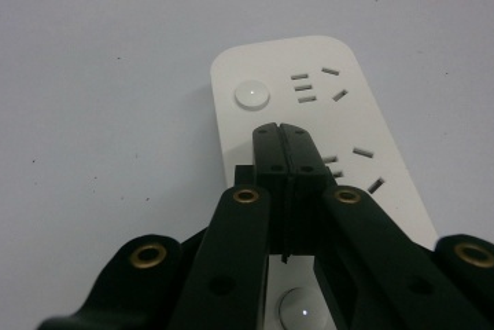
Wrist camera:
width of the round button at x=251, y=92 (centimeters)?
=> 1.4
What's the distance from my viewpoint to the power strip (centimeters)?
=> 13.0
distance from camera to the round button at x=251, y=92 (centimeters)?
=> 12.5
